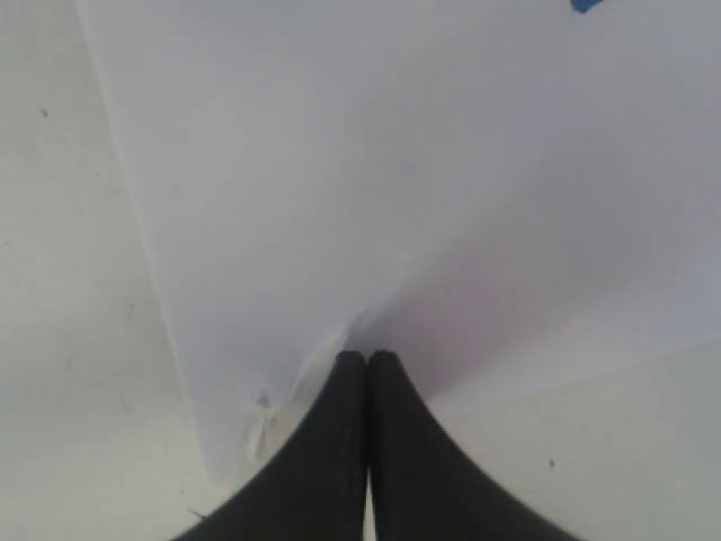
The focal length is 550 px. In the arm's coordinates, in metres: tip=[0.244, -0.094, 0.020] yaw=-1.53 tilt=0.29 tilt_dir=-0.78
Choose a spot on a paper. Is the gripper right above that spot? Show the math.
Paper: at (497, 166)
Going straight down, the gripper lands at: (359, 381)
Offset right in the image ≈ 0.031 m
Offset up in the image ≈ 0.048 m
Image right, in the arm's axes = (cos(yaw), sin(yaw)) = (cos(-1.53), sin(-1.53)) = (0.041, -0.999)
Image up, in the arm's axes = (-sin(yaw), cos(yaw)) = (0.999, 0.041)
Move = offset right * image right + offset up * image up = 0.031 * (0.041, -0.999) + 0.048 * (0.999, 0.041) = (0.049, -0.029) m
New position = tip + move = (0.244, -0.094) + (0.049, -0.029) = (0.293, -0.123) m
Distance to move = sqrt(0.049^2 + (-0.029)^2) = 0.057 m
Lined up (within 0.02 m)? 0.057 >= 0.02, so no
